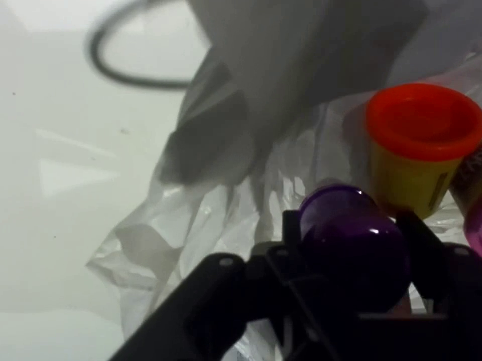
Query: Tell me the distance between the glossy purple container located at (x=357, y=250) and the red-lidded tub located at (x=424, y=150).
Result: ~4.8 centimeters
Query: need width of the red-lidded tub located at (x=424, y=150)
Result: ~4.1 centimeters
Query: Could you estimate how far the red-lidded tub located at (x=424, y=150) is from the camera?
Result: ~14.5 centimeters
